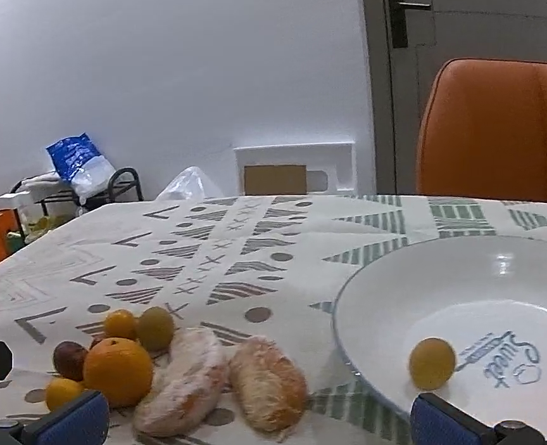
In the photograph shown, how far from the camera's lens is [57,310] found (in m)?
0.343

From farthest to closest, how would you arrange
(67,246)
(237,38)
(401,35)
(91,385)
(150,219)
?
1. (237,38)
2. (401,35)
3. (150,219)
4. (67,246)
5. (91,385)

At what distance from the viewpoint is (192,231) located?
1.612 feet

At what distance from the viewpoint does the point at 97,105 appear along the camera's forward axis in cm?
192.3

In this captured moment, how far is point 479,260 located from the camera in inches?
12.01

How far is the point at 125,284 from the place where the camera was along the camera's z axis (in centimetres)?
37.9

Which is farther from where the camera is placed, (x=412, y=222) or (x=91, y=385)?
(x=412, y=222)

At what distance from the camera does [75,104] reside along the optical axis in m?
1.946

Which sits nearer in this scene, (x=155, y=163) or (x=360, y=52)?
(x=360, y=52)

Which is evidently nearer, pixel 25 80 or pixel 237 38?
pixel 237 38

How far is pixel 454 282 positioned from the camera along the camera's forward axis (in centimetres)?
30.1

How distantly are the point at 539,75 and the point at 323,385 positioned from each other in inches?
28.19

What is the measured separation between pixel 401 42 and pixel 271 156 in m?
0.637

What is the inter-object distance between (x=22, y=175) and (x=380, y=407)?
2365 mm

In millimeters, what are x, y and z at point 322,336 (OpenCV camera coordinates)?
(31, 70, 285)

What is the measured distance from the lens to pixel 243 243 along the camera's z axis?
17.25 inches

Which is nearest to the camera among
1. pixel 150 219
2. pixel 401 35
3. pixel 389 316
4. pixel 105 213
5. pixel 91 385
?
pixel 91 385

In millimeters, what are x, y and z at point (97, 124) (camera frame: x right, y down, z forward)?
(-762, -445, 1952)

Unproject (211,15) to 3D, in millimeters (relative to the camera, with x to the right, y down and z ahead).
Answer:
(-227, -789, 1664)

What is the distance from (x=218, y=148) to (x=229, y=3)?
0.572 m

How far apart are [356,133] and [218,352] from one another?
1.520 m

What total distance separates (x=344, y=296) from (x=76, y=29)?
1.988m

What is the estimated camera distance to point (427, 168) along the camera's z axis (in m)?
0.657
